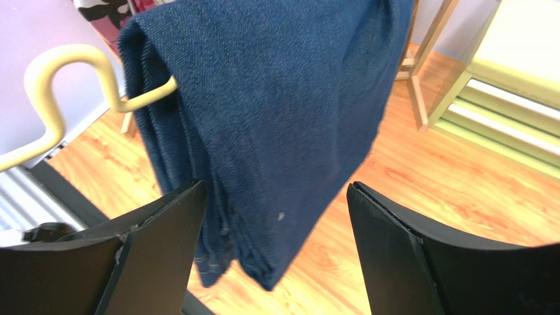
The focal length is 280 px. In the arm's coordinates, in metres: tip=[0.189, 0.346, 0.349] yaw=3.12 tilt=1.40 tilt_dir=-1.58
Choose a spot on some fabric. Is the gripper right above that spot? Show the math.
Fabric: pixel (263, 118)
Spot straight below the gripper: (275, 188)
Gap right in the picture ≈ -0.003 m
Gap up in the picture ≈ 0.018 m
Picture right, in the arm's axes = (cos(yaw), sin(yaw)) = (cos(3.12), sin(3.12)) = (-1.000, 0.022)
Picture up, in the arm's axes = (-sin(yaw), cos(yaw)) = (-0.022, -1.000)
Move = gap right × picture right + gap up × picture up = -0.003 × (-1.000, 0.022) + 0.018 × (-0.022, -1.000) = (0.003, -0.018) m
New position = tip + move = (0.189, 0.346) + (0.003, -0.018) = (0.192, 0.328) m
Distance to move = √(0.003² + (-0.018)²) = 0.018 m
Lined up (within 0.02 m)? 0.018 < 0.02, so yes
